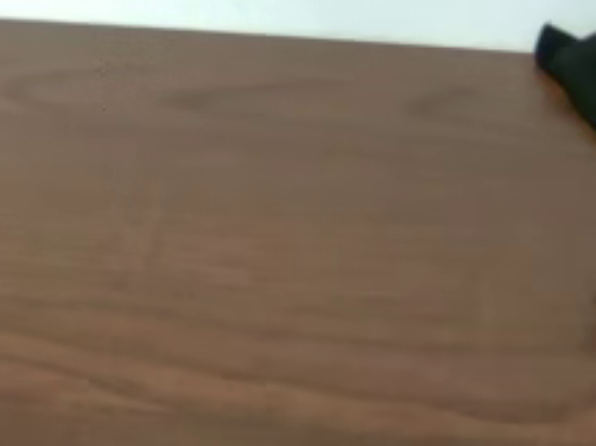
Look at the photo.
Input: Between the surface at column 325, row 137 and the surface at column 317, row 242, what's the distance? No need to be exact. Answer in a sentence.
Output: Measured in 3D, the distance from the surface at column 325, row 137 to the surface at column 317, row 242 is 99 millimeters.
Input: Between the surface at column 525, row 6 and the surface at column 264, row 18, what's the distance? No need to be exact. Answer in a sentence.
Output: Measured in 3D, the distance from the surface at column 525, row 6 to the surface at column 264, row 18 is 163 millimeters.
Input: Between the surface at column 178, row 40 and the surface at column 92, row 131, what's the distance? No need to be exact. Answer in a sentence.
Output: Measured in 3D, the distance from the surface at column 178, row 40 to the surface at column 92, row 131 is 132 millimeters.
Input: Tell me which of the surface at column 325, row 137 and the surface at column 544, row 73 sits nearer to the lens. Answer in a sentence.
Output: When the surface at column 325, row 137 and the surface at column 544, row 73 are compared by distance to the camera, the closer is the surface at column 325, row 137.
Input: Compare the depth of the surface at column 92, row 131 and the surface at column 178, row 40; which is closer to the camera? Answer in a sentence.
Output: Out of the surface at column 92, row 131 and the surface at column 178, row 40, closest to the camera is the surface at column 92, row 131.
